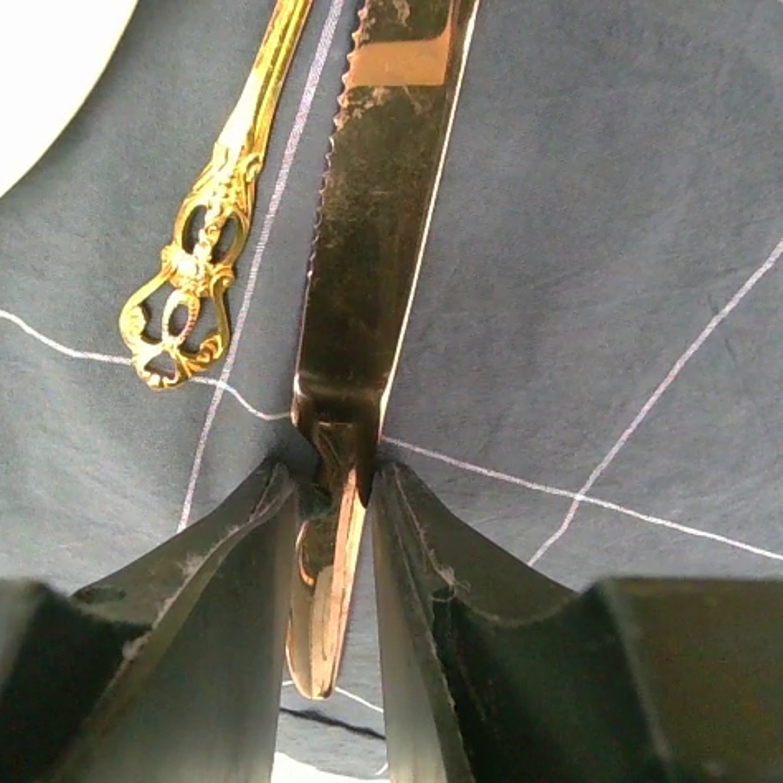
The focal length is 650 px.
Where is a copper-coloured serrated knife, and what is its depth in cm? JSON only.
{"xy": [402, 78], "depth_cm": 10.0}
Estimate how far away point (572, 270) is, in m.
0.12
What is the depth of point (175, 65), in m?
0.10
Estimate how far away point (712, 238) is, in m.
0.12
